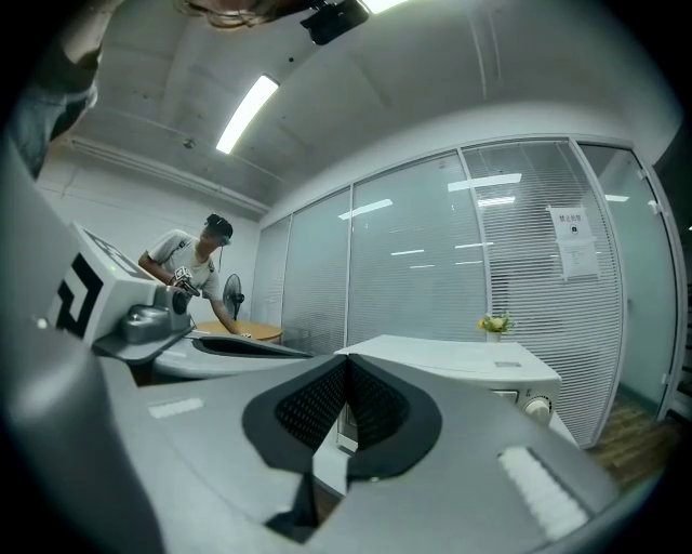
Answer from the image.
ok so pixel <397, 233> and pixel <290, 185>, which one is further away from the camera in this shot Pixel <290, 185>.
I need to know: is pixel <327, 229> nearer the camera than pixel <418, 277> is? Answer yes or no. No.
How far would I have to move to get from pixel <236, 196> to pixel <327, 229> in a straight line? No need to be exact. 2.0 m.
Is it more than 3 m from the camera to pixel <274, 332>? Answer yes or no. No.
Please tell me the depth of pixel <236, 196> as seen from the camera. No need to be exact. 2.3 m.
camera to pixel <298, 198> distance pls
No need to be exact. 2.2 m.
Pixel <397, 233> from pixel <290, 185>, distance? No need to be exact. 2.2 m.
